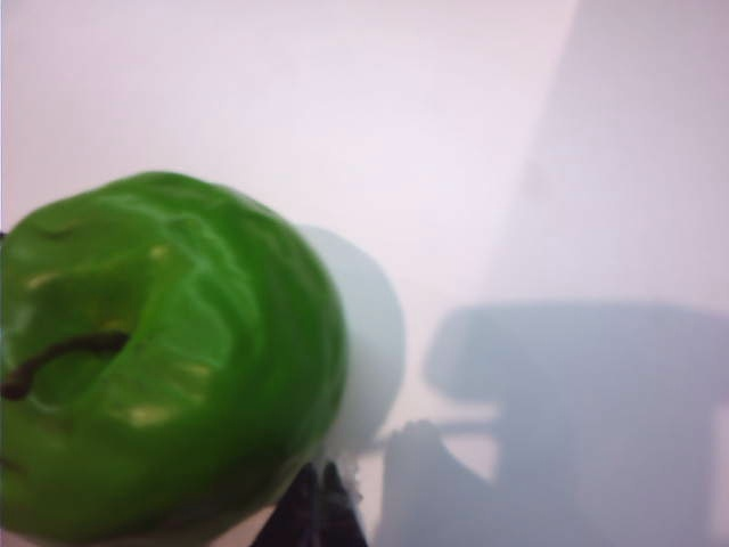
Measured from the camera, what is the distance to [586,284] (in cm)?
14.7

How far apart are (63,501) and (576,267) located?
5.21 inches

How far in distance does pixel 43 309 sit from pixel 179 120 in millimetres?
109

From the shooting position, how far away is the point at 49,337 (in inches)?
3.66

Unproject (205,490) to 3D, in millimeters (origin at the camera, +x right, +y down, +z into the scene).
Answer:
(-28, 38, 90)

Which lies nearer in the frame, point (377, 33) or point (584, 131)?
point (584, 131)

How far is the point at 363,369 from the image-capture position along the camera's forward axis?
151 mm

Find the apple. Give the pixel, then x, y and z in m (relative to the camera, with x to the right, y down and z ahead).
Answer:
[161, 366], at (-0.034, 0.015, 0.085)

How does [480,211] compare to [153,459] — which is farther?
[480,211]

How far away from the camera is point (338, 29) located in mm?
182

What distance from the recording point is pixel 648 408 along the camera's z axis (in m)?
0.137

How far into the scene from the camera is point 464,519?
5.42 inches

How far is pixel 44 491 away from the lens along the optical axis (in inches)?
3.33

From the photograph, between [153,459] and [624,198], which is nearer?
[153,459]

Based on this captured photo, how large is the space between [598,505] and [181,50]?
0.199m

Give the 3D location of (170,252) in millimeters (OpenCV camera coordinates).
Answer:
(-36, -3, 92)

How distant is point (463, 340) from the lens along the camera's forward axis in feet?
0.489
